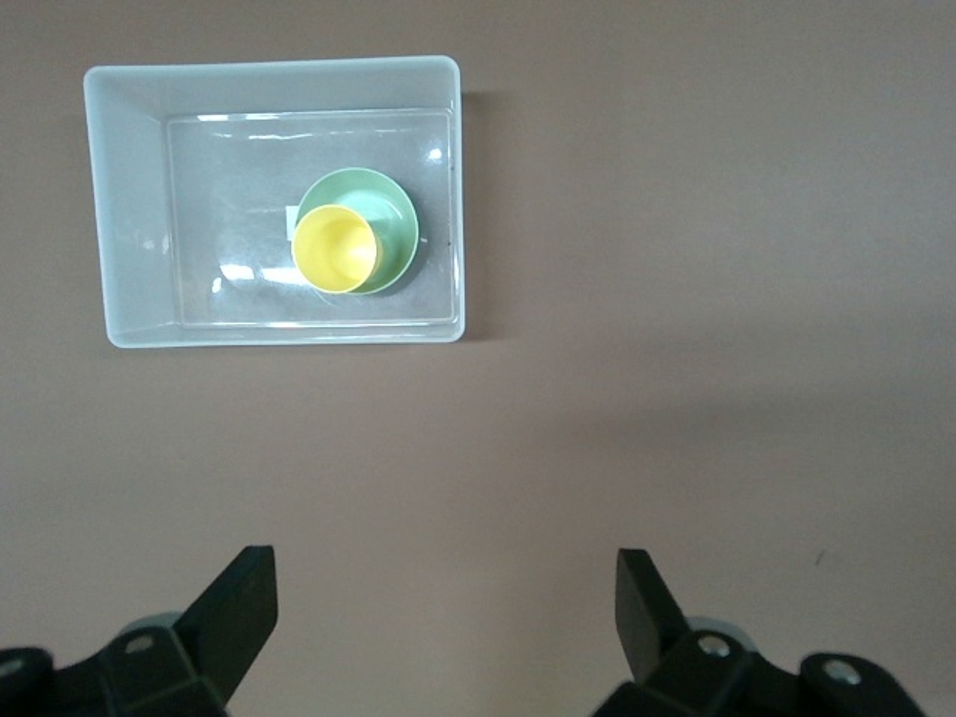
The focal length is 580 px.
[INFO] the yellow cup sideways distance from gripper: 5 inches to the left
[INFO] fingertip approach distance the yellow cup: 14 inches
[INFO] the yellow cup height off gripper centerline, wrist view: 5 inches up
